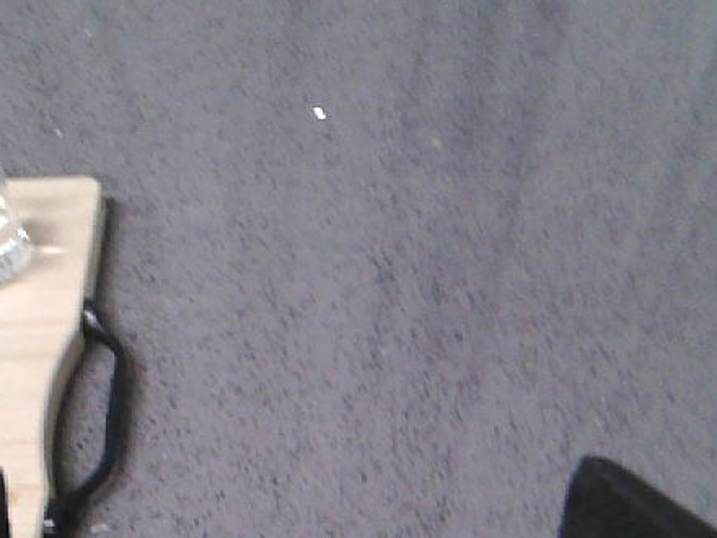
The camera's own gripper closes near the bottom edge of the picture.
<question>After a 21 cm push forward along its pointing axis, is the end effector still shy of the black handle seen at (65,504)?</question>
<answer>Nope</answer>
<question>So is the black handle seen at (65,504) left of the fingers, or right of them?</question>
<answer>Left</answer>
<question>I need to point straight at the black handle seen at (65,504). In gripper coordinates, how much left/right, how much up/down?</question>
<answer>8.3 cm left, then 10.1 cm down</answer>
